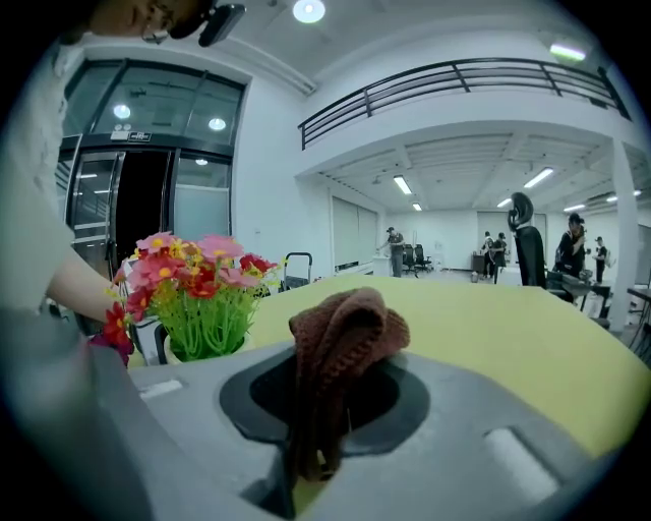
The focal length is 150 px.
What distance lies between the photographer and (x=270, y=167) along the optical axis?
2486 mm

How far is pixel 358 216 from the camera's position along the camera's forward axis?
17.261 ft

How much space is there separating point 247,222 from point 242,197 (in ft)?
1.354

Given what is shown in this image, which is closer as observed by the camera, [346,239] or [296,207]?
[296,207]

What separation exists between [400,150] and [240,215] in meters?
2.821

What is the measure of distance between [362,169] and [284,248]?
2.484 metres

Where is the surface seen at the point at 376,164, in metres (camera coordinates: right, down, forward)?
(1.051, -2.100, 2.856)

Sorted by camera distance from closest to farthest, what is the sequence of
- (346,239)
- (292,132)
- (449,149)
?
(449,149), (292,132), (346,239)

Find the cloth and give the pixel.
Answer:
(340,332)

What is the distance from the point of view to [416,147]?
6.812ft

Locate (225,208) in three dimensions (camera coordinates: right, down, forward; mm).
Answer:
(-1758, -949, 2282)

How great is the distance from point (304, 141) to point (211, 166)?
76.42 inches

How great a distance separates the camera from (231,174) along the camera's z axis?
2206 millimetres

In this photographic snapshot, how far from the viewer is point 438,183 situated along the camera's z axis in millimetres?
3408

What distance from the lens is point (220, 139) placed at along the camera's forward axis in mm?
1972

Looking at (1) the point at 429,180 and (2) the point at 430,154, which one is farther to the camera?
(1) the point at 429,180

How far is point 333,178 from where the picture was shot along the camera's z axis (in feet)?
12.140

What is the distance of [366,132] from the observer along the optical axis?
183.5cm
